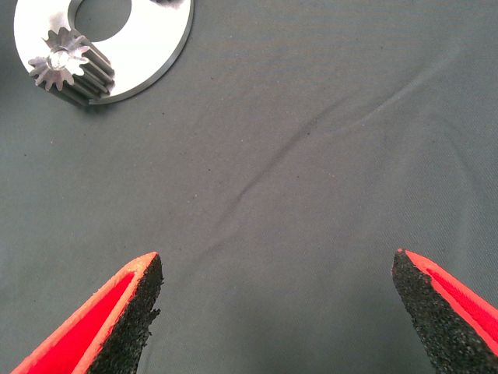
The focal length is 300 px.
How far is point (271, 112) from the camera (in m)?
0.198
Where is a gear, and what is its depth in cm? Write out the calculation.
Position in the image: (73, 65)
Edge pixels: (56, 94), (91, 43)
Span in pixels = √((91 - 56)² + (94 - 43)²) = 62 px
Real span ≈ 3.9 cm
Depth = focal length × real span / span in pixels = 300 × 3.9 / 62 = 18.9 cm
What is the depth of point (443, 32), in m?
0.195
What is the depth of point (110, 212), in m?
0.198
